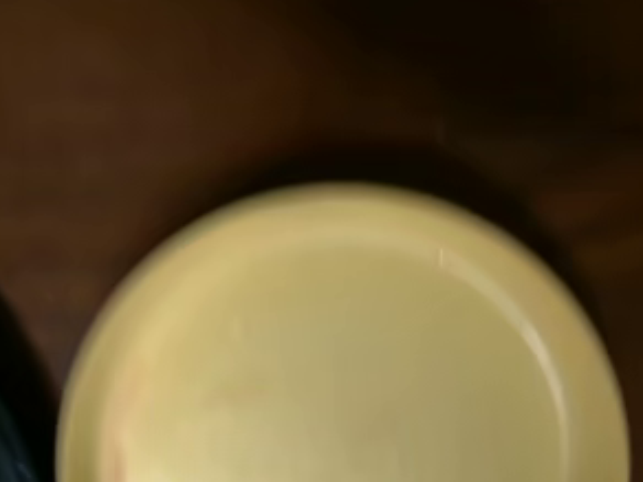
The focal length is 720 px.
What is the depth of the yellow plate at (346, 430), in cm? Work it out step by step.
Physical size ≈ 19.0 cm
Edge pixels: (60, 453), (626, 453)
Size in pixels = 626 − 60 = 566 px
Distance = focal length × physical size ÷ size in pixels = 720 × 19.0 ÷ 566 = 24.2 cm
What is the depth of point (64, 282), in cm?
26.8
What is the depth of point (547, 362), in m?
0.244
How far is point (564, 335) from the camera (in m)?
0.234
